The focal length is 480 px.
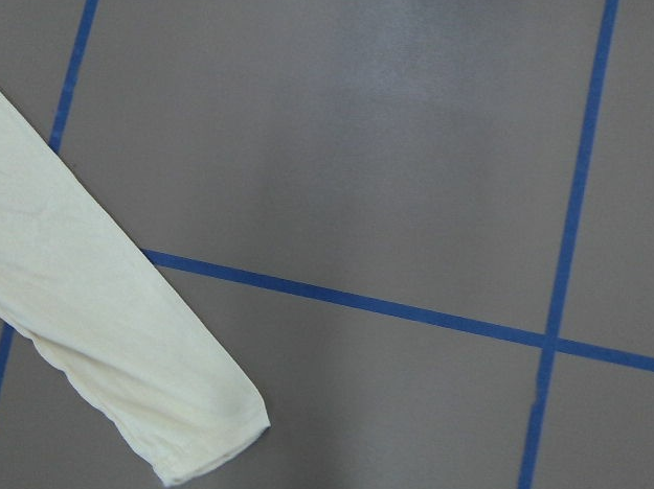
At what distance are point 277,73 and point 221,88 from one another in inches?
1.79

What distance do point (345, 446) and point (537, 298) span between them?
7.00 inches

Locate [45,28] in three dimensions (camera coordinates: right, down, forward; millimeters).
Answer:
(-226, -174, 387)

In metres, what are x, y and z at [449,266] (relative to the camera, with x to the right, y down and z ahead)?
(0.091, 0.017, 0.359)

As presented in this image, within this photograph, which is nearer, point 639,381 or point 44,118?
point 639,381

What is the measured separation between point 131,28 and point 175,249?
0.180 meters

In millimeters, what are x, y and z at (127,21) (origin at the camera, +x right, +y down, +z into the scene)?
(-159, -178, 384)

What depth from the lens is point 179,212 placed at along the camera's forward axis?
1.222ft

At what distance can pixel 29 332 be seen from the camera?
371mm

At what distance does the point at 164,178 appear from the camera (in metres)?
0.375

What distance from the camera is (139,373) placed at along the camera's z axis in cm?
36.5

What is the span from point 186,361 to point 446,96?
0.280 meters

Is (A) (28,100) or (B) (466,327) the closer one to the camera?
(B) (466,327)

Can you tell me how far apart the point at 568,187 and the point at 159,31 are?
33.7 cm

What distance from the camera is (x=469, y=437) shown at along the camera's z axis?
0.351 meters

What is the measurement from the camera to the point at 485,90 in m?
0.366

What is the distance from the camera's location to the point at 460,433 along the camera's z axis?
35.2cm

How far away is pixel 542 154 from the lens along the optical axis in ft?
1.185

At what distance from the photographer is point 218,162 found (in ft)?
1.225

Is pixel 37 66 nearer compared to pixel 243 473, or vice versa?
pixel 243 473

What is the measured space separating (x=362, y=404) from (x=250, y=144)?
21.4 centimetres
